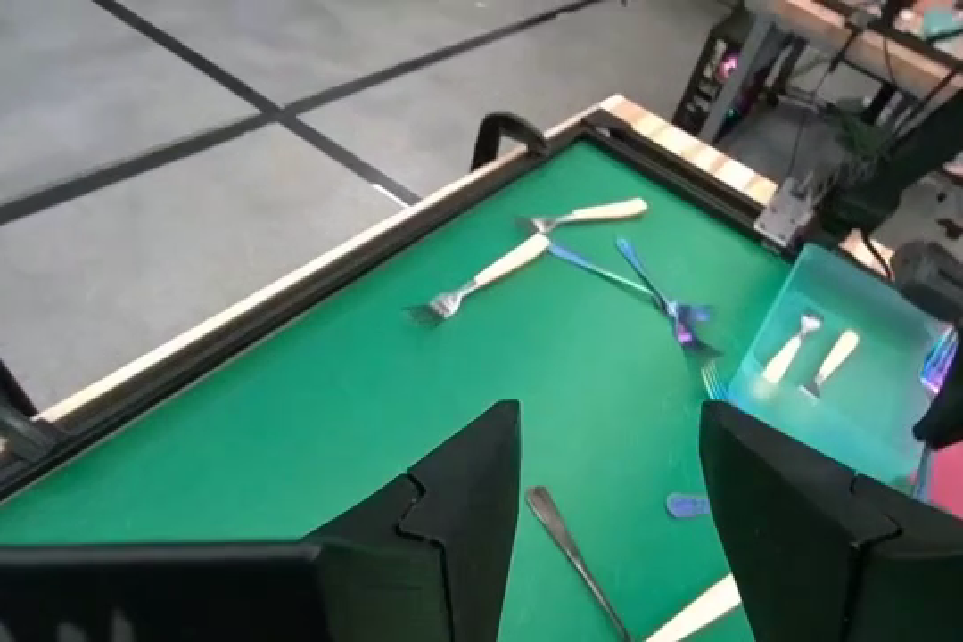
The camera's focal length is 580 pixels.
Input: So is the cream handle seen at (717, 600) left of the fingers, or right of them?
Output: Right
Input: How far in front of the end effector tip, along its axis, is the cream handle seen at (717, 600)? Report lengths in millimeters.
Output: 243 millimetres
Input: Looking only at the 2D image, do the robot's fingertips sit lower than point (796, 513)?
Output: No
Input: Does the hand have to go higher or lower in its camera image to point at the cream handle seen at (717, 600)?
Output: Down
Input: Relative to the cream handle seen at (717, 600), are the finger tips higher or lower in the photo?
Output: Higher
